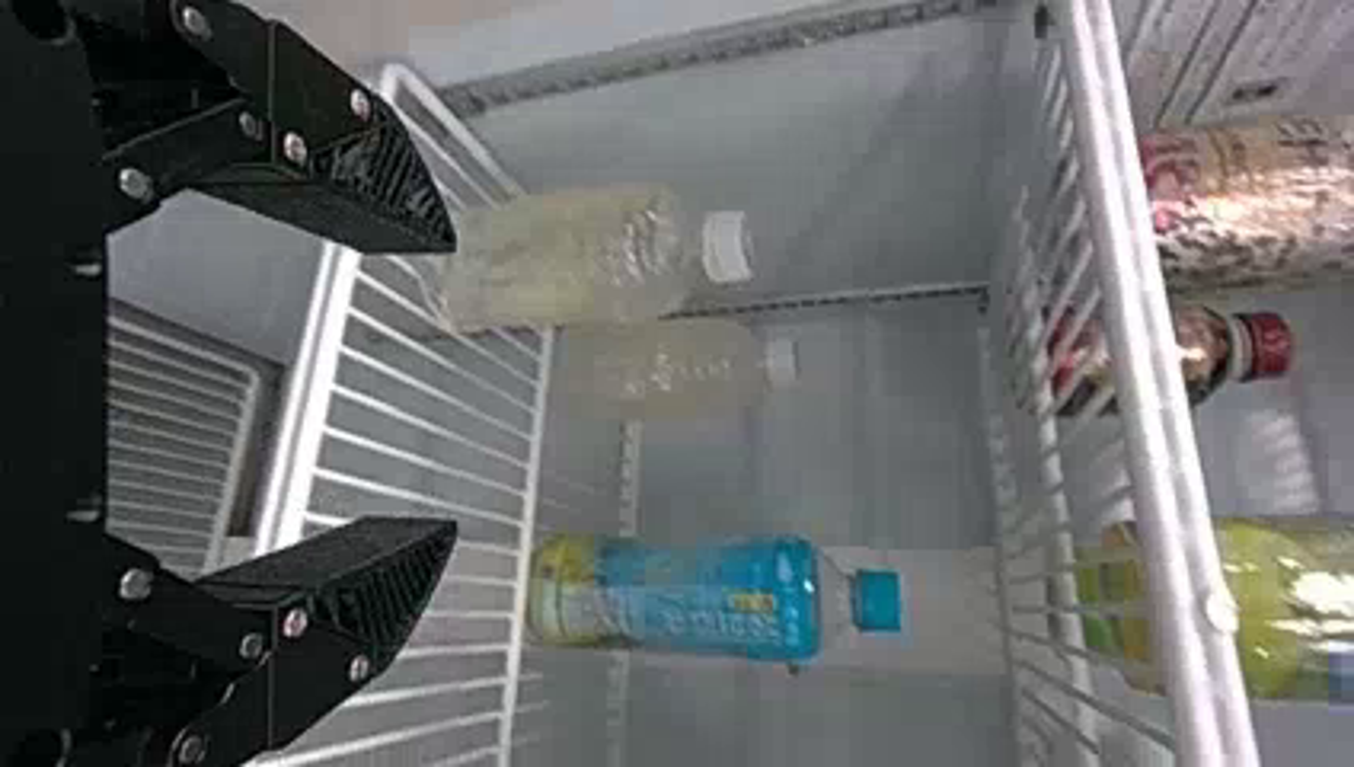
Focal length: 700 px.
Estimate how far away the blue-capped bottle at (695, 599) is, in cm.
37.7
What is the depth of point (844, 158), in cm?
38.2
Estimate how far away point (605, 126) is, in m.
0.362
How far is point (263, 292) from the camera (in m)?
0.597
